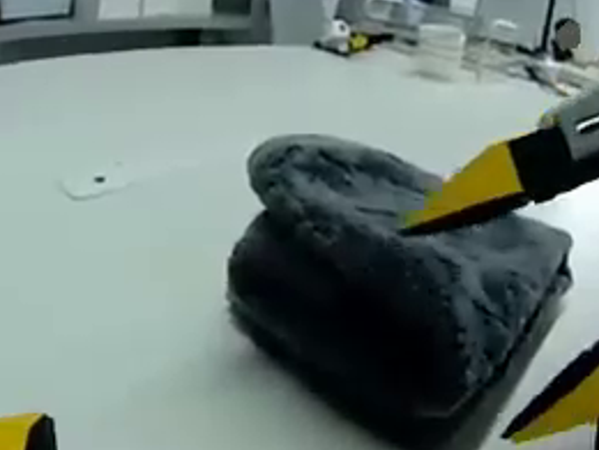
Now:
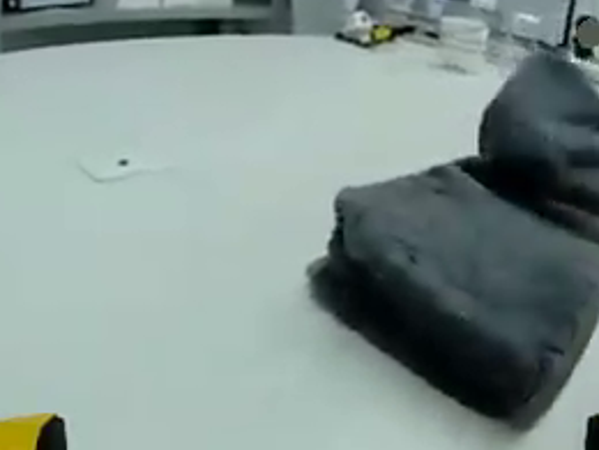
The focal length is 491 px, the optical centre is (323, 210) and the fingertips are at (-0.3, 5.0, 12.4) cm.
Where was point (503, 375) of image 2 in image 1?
[456, 381]
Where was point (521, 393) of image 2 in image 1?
[475, 399]
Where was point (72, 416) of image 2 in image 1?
[55, 426]
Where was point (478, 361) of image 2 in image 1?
[432, 368]
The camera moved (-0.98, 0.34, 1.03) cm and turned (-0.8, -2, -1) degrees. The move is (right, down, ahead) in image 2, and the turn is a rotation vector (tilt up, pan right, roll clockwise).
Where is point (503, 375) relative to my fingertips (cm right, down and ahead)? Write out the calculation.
Match in image 1: (456, 381)
Lens distortion: too large to triangulate
Depth by eye ≈ 19.0 cm
Right of the camera ≈ 7.6 cm
Down from the camera ≈ 7.0 cm
Offset = (right, down, depth) - fingertips = (7.6, 7.0, 19.0) - (-0.3, 5.0, 12.4) = (7.9, 2.0, 6.6) cm
Between the fingers? no
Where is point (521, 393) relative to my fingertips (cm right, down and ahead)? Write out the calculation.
Match in image 1: (475, 399)
Lens distortion: too large to triangulate
Depth by eye ≈ 18.4 cm
Right of the camera ≈ 8.3 cm
Down from the camera ≈ 7.7 cm
Offset = (right, down, depth) - fingertips = (8.3, 7.7, 18.4) - (-0.3, 5.0, 12.4) = (8.6, 2.7, 6.0) cm
Between the fingers? no
